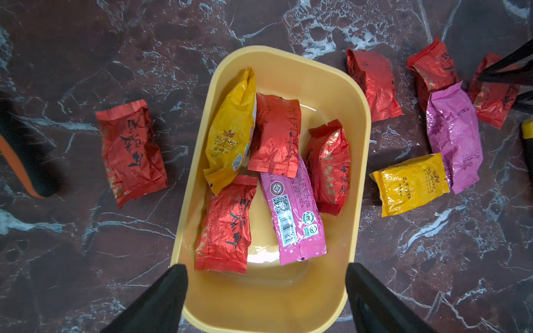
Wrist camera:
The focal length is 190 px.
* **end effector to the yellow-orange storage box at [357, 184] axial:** 9.7cm
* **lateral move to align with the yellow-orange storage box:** Right by 9.2cm
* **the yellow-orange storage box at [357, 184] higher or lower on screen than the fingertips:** Higher
